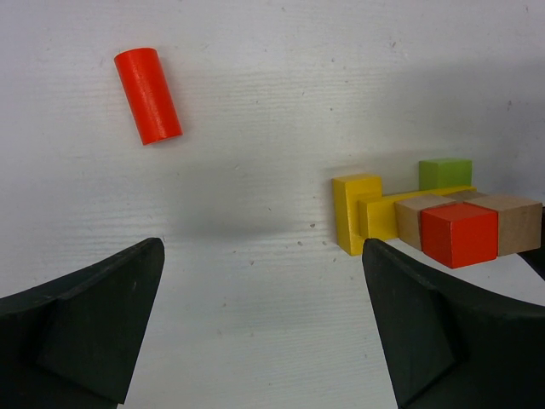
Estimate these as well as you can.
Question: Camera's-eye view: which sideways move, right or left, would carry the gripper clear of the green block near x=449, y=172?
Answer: Left.

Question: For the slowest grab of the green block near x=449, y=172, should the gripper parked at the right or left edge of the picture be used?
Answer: Left.

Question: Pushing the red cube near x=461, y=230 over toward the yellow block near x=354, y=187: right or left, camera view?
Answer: Left.

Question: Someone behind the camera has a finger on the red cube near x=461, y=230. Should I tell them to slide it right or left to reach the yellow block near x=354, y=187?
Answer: Left.

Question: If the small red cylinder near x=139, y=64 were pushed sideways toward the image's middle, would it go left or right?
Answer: Right.

